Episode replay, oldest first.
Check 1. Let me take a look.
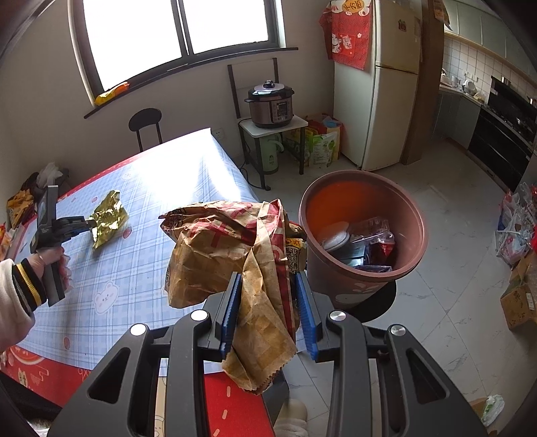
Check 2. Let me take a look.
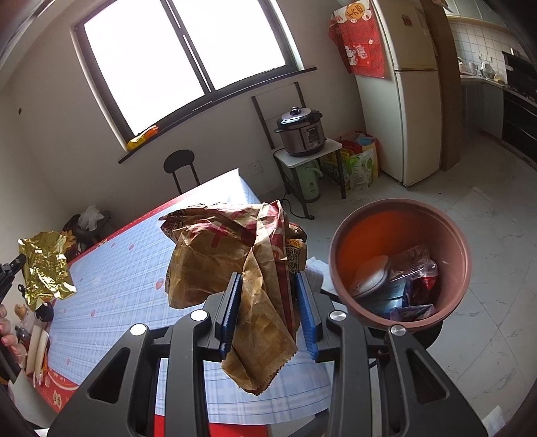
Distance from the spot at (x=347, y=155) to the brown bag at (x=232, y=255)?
around 1429 millimeters
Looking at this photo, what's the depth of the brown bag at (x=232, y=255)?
around 133 millimeters
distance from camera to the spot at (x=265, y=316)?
around 88 millimeters
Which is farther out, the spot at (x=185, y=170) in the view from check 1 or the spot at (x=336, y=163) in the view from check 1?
the spot at (x=336, y=163) in the view from check 1
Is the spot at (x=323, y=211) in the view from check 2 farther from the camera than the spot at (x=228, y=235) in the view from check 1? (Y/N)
Y
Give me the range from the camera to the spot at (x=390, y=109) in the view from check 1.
around 1078 millimeters
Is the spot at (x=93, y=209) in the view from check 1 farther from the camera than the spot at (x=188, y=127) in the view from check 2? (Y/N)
N
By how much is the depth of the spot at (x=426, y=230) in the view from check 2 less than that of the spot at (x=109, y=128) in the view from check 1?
659 millimeters
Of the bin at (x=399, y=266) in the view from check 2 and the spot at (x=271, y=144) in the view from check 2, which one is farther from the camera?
the spot at (x=271, y=144) in the view from check 2
